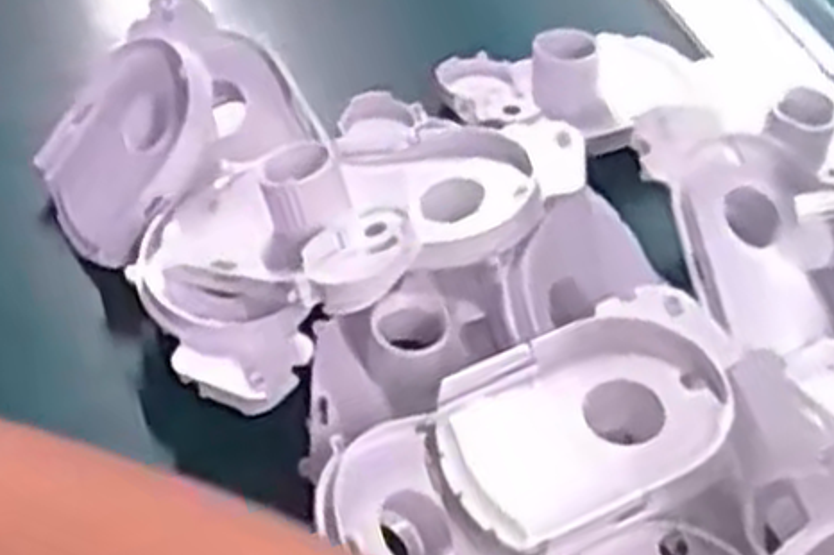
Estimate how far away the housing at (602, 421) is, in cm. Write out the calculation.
Edge pixels: (447, 488), (732, 348)
Actual size ≈ 9.7 cm
Size in pixels = √((732 − 447)² + (488 − 348)²) = 318 px
Focal length ≈ 1320 px
Distance = focal length × actual size ÷ size in pixels = 1320 × 9.7 ÷ 318 = 40.3 cm
